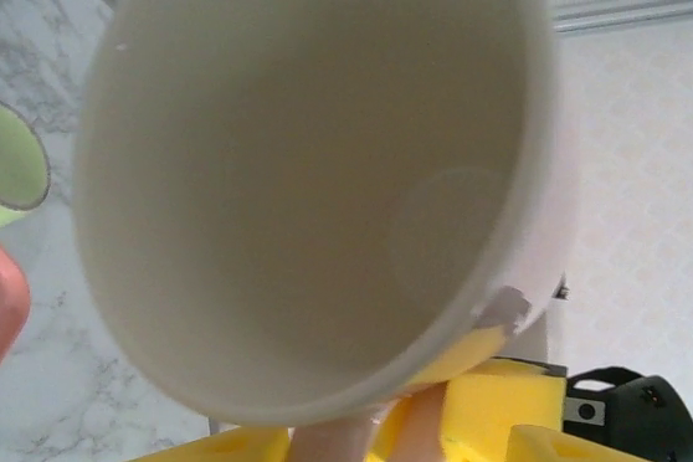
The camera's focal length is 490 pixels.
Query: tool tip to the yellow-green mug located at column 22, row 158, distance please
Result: About 0.28 m.
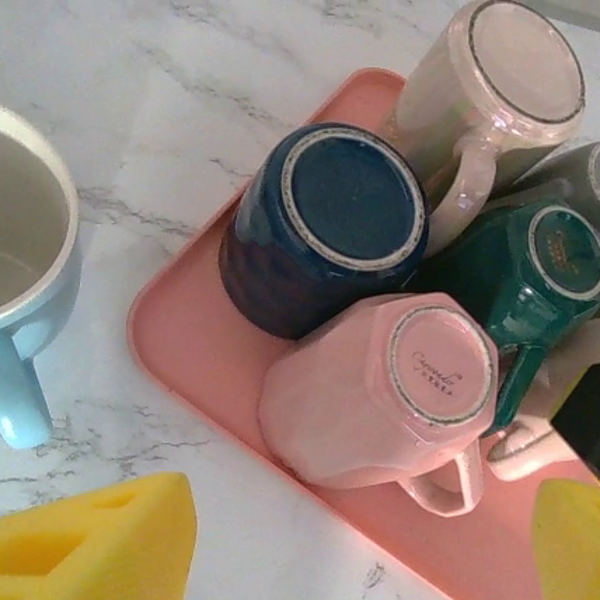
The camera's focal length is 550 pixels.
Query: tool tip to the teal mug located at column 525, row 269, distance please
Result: About 0.17 m.
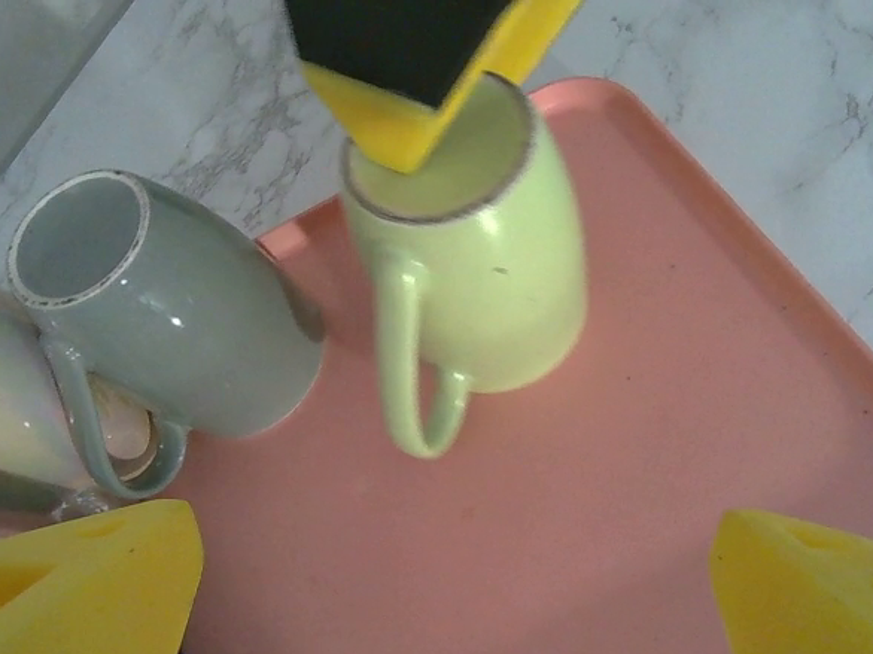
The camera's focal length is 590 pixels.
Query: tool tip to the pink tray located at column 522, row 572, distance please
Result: About 0.13 m.
